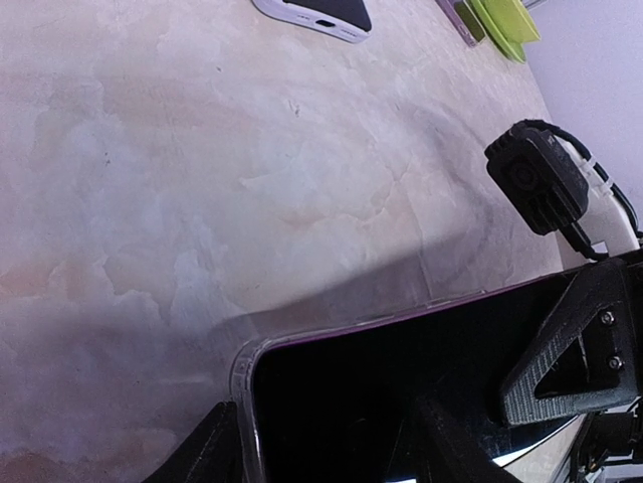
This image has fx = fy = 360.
Where along the depth axis is pixel x=218, y=15, counting from the camera?
=> Approx. 0.126 metres
Need depth of pixel x=94, y=346 from the camera.
=> Approx. 0.079 metres
Estimate the camera's range to pixel x=120, y=94.
=> Approx. 0.096 metres
Find the real distance, not the image one, between pixel x=94, y=346 and pixel x=509, y=301.
=> Approx. 0.138 metres
Pixel x=509, y=429 is how far from the camera?
=> Approx. 0.107 metres
Estimate the true distance between pixel x=452, y=444 and pixel x=509, y=429.
=> Approx. 0.063 metres
Distance between pixel x=120, y=94 and pixel x=72, y=277 please
=> Approx. 0.060 metres
